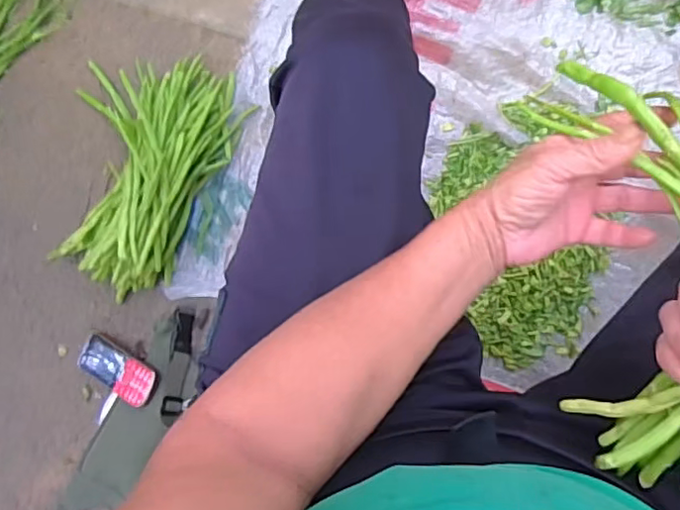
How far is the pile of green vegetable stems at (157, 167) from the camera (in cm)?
75.1
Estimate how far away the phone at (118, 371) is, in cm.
77.9
